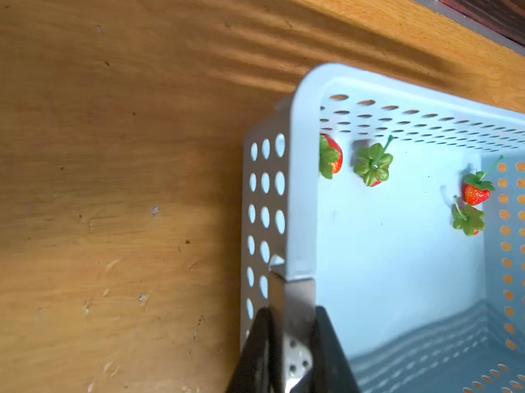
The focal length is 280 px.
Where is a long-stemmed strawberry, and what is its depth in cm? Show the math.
Pixel: (370, 168)
Edges: (368, 186), (378, 143)
Span in pixels = √((378 - 368)² + (186 - 143)²) = 44 px
Physical span ≈ 3.2 cm
Distance from the camera = focal length × physical span / span in pixels = 280 × 3.2 / 44 = 20.4 cm
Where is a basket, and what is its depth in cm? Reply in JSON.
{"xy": [449, 329], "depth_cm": 26.2}
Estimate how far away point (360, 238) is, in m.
0.218
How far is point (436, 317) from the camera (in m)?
0.255
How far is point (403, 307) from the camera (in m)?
0.237
